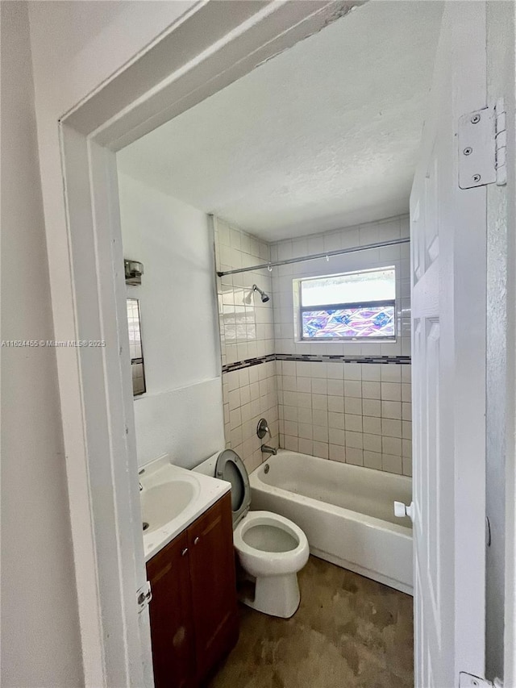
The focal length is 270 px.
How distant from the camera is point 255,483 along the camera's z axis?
209 cm

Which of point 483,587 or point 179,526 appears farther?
point 179,526

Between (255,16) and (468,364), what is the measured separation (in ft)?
1.73

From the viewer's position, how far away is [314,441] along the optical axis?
8.36ft

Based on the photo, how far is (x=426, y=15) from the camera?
72 cm

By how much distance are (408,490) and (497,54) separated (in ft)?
8.21

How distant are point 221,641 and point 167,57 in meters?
2.03

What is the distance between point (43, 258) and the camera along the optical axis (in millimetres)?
544

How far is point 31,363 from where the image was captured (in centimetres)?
53

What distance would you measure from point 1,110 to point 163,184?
1125 mm

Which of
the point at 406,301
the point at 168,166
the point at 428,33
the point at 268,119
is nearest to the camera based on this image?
the point at 428,33

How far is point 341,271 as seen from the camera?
2.33m

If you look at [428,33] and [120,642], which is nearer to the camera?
[120,642]

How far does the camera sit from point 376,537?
1.66 m

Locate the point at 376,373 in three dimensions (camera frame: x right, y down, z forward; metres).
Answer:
(0.98, 0.25, 2.25)

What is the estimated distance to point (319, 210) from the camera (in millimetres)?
1967

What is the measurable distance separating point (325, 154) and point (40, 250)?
1299 millimetres

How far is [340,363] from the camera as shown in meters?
2.39

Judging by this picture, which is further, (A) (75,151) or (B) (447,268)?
(A) (75,151)

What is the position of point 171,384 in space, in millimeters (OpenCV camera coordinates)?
(-521, 242, 1633)

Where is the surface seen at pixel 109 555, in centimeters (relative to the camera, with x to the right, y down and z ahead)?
(-32, 46, 59)

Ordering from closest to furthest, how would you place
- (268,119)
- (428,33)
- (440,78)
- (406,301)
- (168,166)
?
(440,78), (428,33), (268,119), (168,166), (406,301)

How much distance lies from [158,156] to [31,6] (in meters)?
0.75
